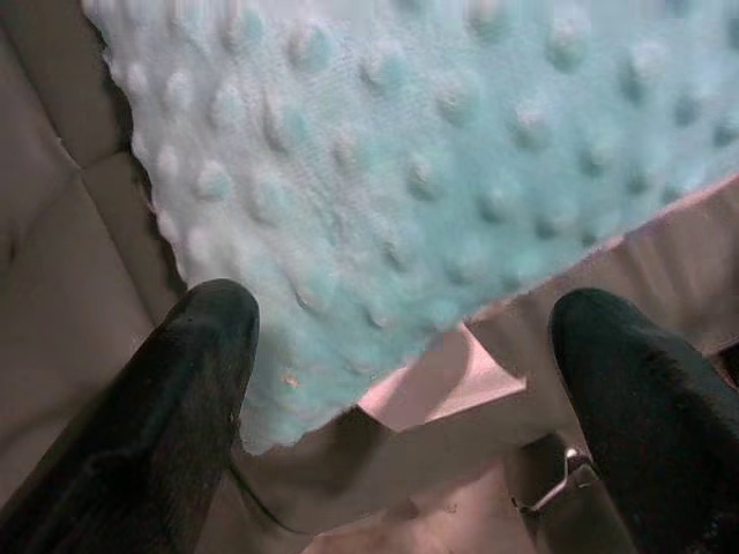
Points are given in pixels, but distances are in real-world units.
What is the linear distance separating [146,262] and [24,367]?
0.094 meters

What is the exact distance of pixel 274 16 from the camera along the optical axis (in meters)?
0.103

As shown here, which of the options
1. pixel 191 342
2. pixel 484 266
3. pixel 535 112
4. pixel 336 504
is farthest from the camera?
pixel 336 504

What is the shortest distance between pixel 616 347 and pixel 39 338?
11.27 inches

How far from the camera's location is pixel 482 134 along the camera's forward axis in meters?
0.101

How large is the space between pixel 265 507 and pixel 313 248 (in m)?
0.180

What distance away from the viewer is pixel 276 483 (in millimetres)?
238

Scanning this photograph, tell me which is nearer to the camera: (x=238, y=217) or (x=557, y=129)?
(x=557, y=129)

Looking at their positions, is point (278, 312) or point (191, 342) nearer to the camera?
point (191, 342)

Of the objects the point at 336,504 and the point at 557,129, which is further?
the point at 336,504

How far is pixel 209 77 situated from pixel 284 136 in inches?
1.07

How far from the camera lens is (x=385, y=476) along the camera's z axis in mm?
239

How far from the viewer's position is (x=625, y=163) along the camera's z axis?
108mm

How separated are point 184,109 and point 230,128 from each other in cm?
2.0

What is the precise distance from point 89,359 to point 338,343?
0.602 feet

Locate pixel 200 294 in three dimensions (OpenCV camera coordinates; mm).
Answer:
(-34, 4, 92)

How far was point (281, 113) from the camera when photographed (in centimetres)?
10.6

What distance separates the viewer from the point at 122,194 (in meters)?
0.248

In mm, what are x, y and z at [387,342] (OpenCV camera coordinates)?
(4, 19, 132)

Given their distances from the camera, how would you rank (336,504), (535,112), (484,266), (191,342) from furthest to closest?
(336,504) → (484,266) → (535,112) → (191,342)

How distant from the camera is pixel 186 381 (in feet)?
0.224

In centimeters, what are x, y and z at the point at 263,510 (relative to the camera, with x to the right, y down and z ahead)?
(-5.8, 12.2, 24.0)

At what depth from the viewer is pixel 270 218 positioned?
0.387ft
